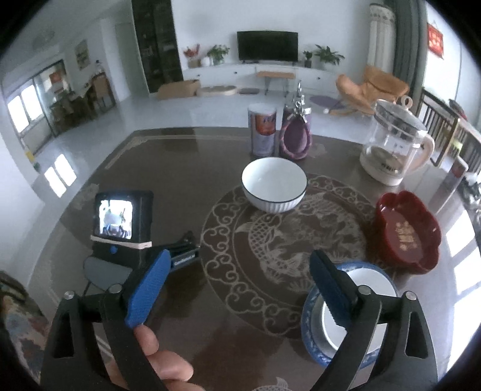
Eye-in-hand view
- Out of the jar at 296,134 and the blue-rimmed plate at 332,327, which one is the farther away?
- Farther: the jar
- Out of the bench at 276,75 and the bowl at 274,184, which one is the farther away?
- Farther: the bench
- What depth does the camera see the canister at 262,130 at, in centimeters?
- The camera is 38.6 centimeters from the canister at 262,130.
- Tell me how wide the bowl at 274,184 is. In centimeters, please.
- Roughly 11.2 centimeters.
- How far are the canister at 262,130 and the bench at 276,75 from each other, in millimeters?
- Just about 2271 millimeters.
